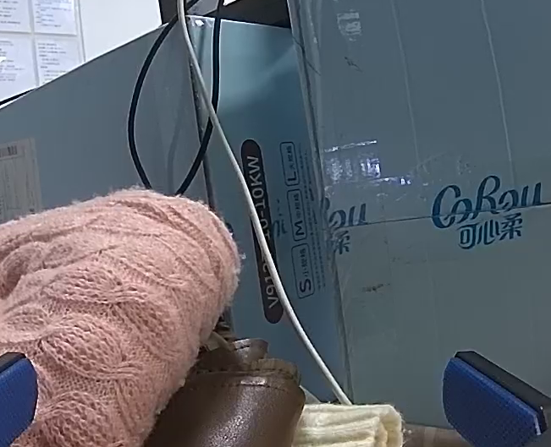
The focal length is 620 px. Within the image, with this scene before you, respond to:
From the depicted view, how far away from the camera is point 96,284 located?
19.4cm

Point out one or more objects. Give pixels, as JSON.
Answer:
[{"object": "folded pink cable-knit sweater", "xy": [55, 313]}]

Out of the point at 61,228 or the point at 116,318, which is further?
the point at 61,228

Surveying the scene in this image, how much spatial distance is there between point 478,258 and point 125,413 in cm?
17.2

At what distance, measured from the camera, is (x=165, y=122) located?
1.211 feet

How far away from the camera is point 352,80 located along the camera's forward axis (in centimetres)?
29.0

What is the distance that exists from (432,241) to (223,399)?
4.72 inches

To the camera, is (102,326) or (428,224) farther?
(428,224)

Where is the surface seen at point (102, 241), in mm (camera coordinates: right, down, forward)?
(-60, 6, 215)

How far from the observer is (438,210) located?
0.281 metres

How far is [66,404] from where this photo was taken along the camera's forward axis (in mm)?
169

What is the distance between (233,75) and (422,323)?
0.596 ft

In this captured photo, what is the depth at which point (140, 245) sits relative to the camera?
0.216m

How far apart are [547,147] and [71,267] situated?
0.658ft

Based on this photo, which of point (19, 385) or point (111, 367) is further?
point (111, 367)

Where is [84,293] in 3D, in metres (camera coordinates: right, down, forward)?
(-0.060, 0.022, 0.191)

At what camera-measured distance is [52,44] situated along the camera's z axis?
230.3 centimetres

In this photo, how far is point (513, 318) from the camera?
0.272m
